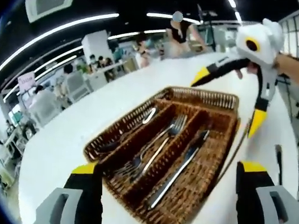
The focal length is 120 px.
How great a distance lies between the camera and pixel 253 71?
15.8cm

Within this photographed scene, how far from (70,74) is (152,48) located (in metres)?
1.491

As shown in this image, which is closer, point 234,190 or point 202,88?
point 234,190

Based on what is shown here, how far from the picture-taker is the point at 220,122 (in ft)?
0.775

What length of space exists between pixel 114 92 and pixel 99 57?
3.528m

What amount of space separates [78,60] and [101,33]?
1.270m

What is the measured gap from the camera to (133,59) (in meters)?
3.139

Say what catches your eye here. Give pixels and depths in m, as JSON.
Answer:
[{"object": "white table", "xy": [140, 87], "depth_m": 0.649}]

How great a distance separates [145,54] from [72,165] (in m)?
1.541

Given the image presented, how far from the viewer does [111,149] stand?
10.77 inches

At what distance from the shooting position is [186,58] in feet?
3.955

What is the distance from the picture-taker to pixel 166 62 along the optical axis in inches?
47.58

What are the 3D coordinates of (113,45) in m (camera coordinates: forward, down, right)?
(3.630, -2.303, -1.314)

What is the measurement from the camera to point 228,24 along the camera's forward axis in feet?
9.985

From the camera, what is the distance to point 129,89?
0.669 m

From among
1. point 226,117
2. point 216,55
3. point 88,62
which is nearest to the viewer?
point 226,117

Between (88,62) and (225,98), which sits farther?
(88,62)

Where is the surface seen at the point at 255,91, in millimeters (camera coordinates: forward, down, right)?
(339, -89, 423)
